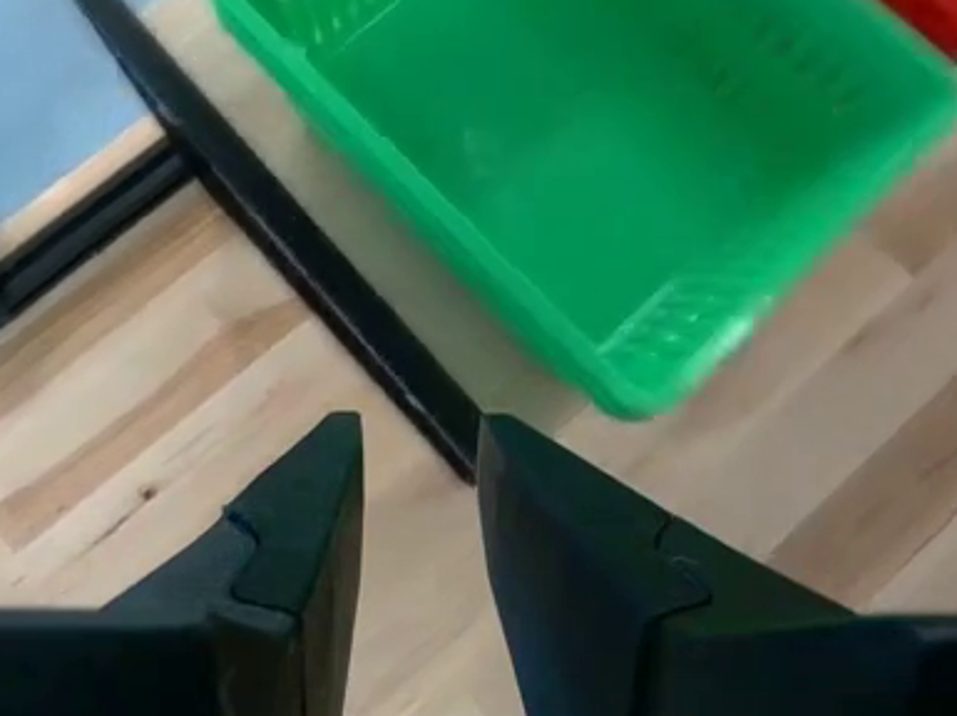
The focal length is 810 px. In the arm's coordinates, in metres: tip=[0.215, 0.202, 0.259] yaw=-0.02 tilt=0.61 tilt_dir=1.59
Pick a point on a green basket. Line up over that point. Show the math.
Green basket: pixel (580, 108)
Spot straight below the gripper: (404, 509)
Error right in the image ~ 0.055 m
Error up in the image ~ 0.118 m
Image right, in the arm's axes = (cos(yaw), sin(yaw)) = (cos(-0.02), sin(-0.02)) = (1.000, -0.020)
Image up, in the arm's axes = (-sin(yaw), cos(yaw)) = (0.020, 1.000)
Move = error right * image right + error up * image up = 0.055 * (1.000, -0.020) + 0.118 * (0.020, 1.000) = (0.057, 0.117) m
Target = tip + move = (0.215, 0.202) + (0.057, 0.117) = (0.272, 0.319) m
Length of the move = sqrt(0.057**2 + 0.117**2) = 0.130 m
Lined up to begin with (within 0.02 m)? 0.130 >= 0.02, so no
